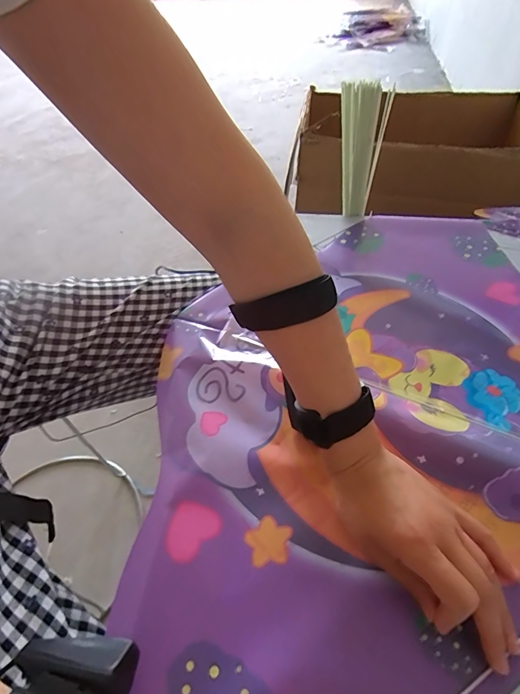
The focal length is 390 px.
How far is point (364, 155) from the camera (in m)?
0.526
